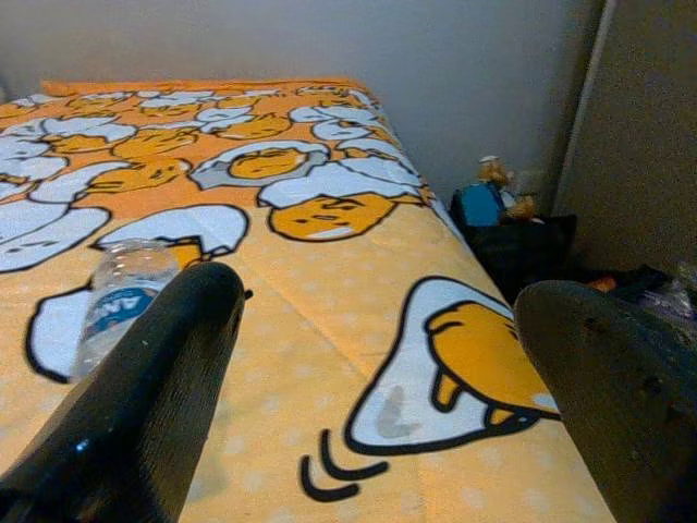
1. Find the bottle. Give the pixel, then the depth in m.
<121, 294>, 0.263m
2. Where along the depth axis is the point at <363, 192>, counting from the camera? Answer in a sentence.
The point at <363, 192> lies at roughly 0.512m from the camera.
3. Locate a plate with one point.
I don't see a plate.
